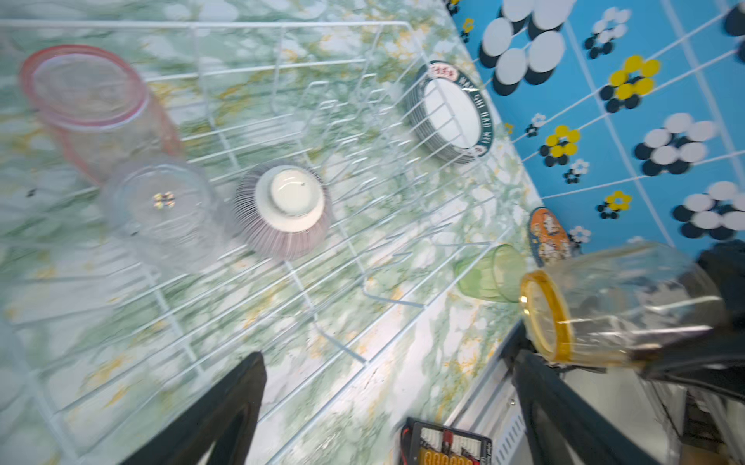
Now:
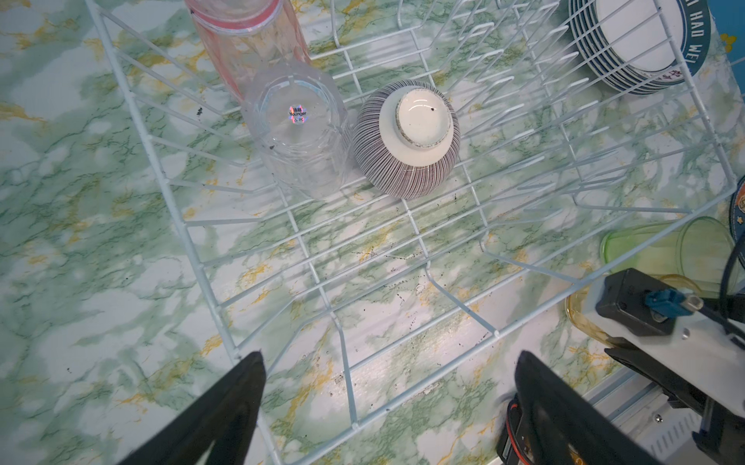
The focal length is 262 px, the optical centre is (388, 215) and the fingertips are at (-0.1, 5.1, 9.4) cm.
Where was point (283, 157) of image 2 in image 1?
[147, 241]
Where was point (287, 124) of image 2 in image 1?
[152, 210]
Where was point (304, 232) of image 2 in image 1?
[176, 309]
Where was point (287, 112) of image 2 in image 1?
[152, 199]
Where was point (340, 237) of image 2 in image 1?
[221, 307]
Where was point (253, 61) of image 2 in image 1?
[113, 152]
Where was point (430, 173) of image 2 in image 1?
[306, 236]
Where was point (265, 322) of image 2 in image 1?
[119, 424]
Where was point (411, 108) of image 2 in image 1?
[282, 186]
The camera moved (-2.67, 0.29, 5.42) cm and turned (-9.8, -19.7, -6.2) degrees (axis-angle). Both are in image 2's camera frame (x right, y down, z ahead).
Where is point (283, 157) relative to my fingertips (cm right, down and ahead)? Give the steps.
Same point in image 1: (147, 241)
Lens distortion: small, but non-square pixels can throw off triangulation
Depth by eye ≈ 17.0 cm
Right of the camera ≈ -6.9 cm
Down from the camera ≈ -3.6 cm
Offset = (right, down, depth) - fingertips = (-6.9, -3.6, 17.0) - (-0.1, 5.1, 9.4) = (-6.8, -8.7, 7.6) cm
Between the fingers? no
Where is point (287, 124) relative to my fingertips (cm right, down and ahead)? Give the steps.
Same point in image 1: (152, 210)
Lens distortion: small, but non-square pixels can throw off triangulation
Depth by eye ≈ 17.3 cm
Right of the camera ≈ -6.7 cm
Down from the camera ≈ -5.7 cm
Offset = (right, down, depth) - fingertips = (-6.7, -5.7, 17.3) - (-0.1, 5.1, 9.4) = (-6.6, -10.8, 7.9) cm
Between the fingers? no
